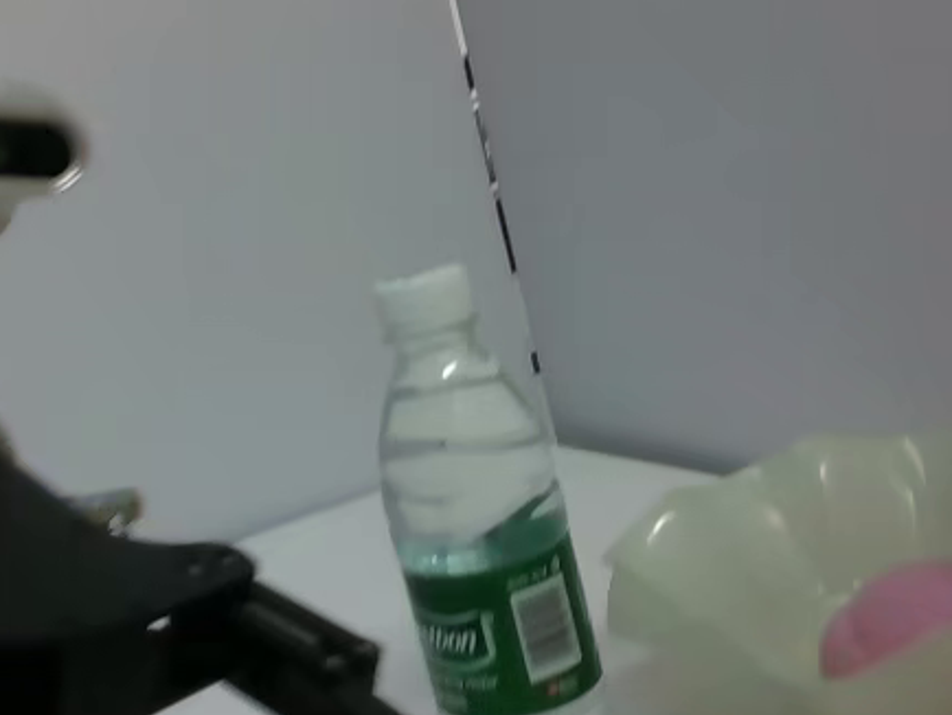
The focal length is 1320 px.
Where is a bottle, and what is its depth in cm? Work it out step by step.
Location: (474, 509)
Edge pixels: (399, 548), (564, 513)
Size in the image = sqrt((564 - 399)^2 + (548 - 513)^2) = 169 px
Actual size ≈ 5.6 cm
Distance = focal length * actual size / size in the image = 1320 * 5.6 / 169 = 43.7 cm
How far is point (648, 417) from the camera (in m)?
0.805
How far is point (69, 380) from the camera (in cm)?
79.7
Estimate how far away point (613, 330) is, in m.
0.812
